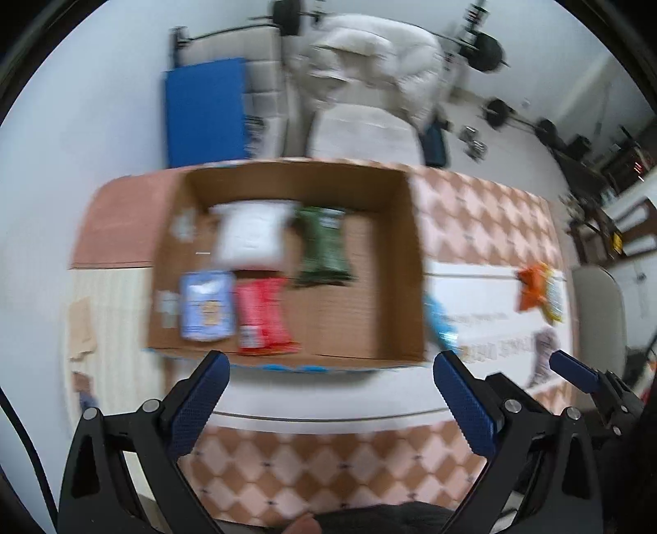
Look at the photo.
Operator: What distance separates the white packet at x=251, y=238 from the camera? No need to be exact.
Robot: approximately 0.32 meters
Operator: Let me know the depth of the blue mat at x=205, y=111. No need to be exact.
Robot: approximately 0.61 meters
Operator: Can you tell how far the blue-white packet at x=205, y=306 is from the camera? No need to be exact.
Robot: approximately 0.31 meters
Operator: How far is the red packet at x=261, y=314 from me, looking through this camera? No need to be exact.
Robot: approximately 0.31 meters
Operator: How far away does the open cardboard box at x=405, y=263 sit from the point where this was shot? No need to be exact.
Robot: approximately 0.34 meters
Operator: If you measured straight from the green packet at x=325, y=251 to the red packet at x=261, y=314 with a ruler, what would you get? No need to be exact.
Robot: approximately 0.12 meters
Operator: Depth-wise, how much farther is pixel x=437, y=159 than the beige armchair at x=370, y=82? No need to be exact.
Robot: approximately 0.44 meters
